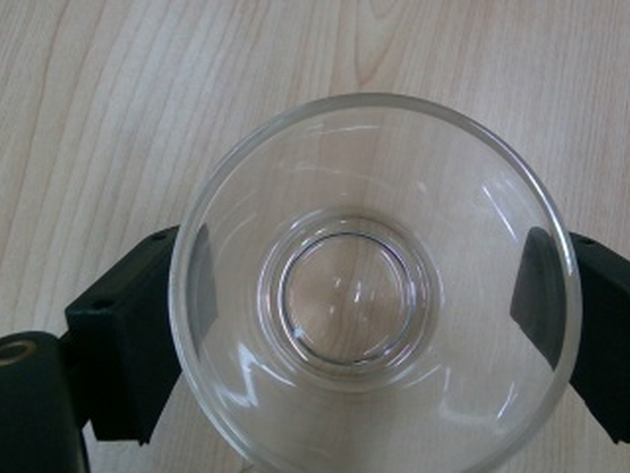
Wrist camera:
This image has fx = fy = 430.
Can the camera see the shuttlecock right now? No
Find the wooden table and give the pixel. 56,127
